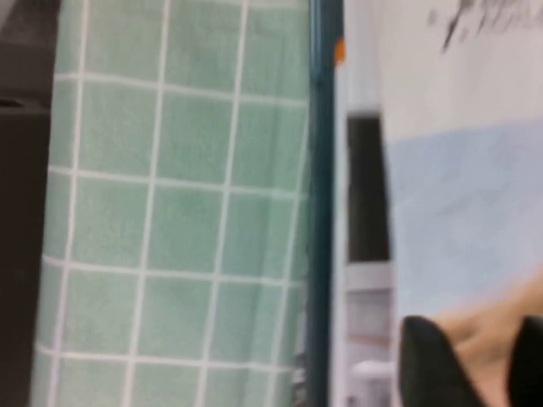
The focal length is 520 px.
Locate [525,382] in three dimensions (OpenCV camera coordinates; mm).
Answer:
(49, 35, 101)

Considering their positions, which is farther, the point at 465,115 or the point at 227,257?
the point at 227,257

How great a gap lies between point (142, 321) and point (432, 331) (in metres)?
0.218

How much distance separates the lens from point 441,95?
184mm

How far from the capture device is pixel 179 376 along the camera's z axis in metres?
0.297

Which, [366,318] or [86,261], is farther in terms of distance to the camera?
[86,261]

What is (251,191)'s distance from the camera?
299 millimetres

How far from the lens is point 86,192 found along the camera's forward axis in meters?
0.285

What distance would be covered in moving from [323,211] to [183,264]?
9.4cm

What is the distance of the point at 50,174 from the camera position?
283mm

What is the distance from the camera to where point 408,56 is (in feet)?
0.609

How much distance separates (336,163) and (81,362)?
0.190m

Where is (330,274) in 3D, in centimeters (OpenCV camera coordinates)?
(2.8, 3.4, 24.4)

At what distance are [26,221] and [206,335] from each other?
11.9cm

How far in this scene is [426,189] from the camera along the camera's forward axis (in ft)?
0.608

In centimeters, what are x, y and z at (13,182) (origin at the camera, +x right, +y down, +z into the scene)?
(-14.2, -1.1, 28.8)

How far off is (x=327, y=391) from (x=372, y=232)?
0.319 feet

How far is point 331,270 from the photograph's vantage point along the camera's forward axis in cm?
24.3

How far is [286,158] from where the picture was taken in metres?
0.301

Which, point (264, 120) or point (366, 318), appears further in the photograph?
point (264, 120)

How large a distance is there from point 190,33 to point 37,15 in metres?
0.084
